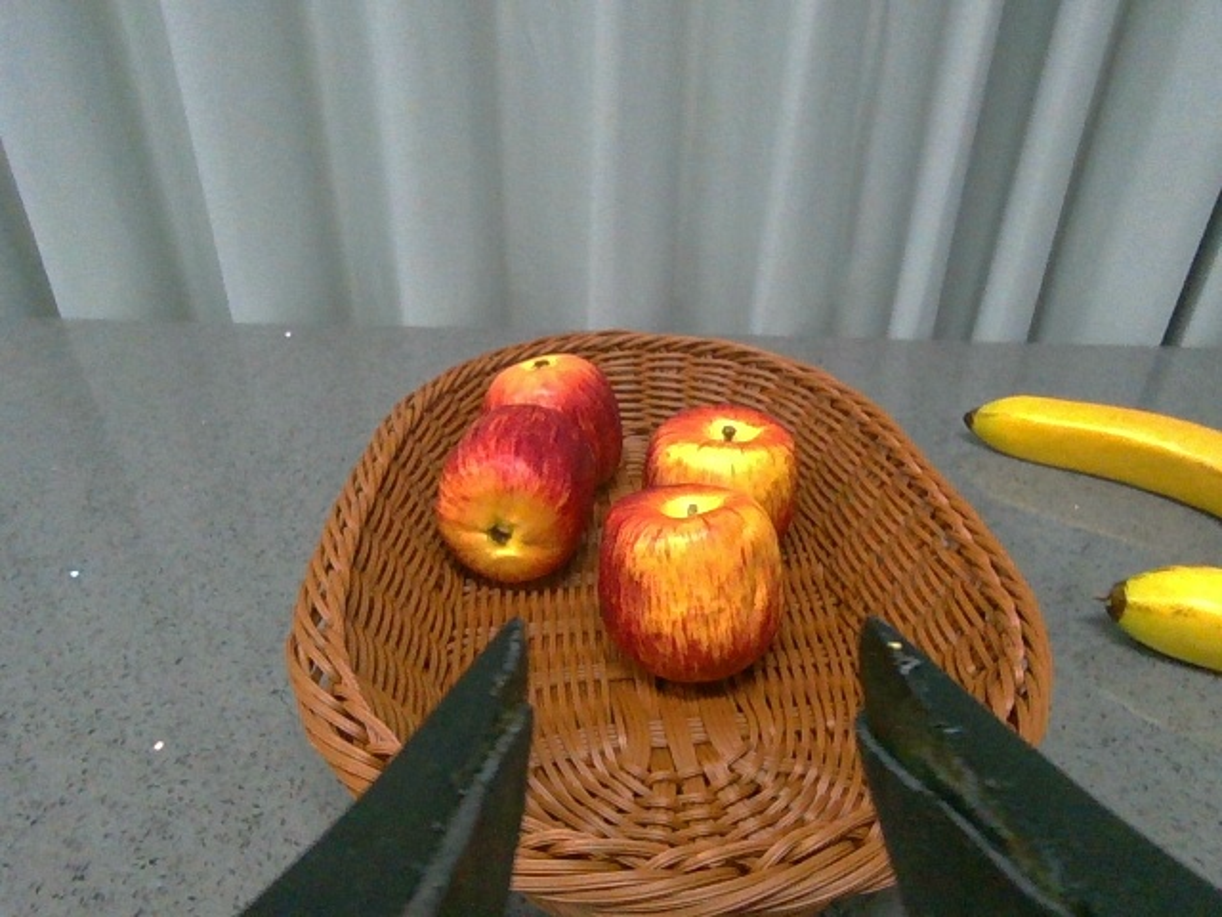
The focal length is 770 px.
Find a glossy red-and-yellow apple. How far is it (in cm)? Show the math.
Pixel: (566, 383)
Edges: (510, 366), (622, 440)
Span in the image = sqrt((622 - 510)**2 + (440 - 366)**2) = 134 px
Actual span ~ 6.7 cm
Distance from the camera = focal length * actual span / span in the image = 770 * 6.7 / 134 = 38.5 cm
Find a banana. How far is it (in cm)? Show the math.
Pixel: (1169, 606)
Edges: (1163, 568), (1163, 652)
Span in the image = 652 - 568 = 84 px
Actual span ~ 3.4 cm
Distance from the camera = focal length * actual span / span in the image = 770 * 3.4 / 84 = 31.2 cm
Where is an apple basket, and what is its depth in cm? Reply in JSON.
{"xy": [694, 801], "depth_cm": 24.1}
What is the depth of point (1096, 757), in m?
0.272
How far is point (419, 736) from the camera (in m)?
0.075
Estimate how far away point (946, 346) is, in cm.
64.1
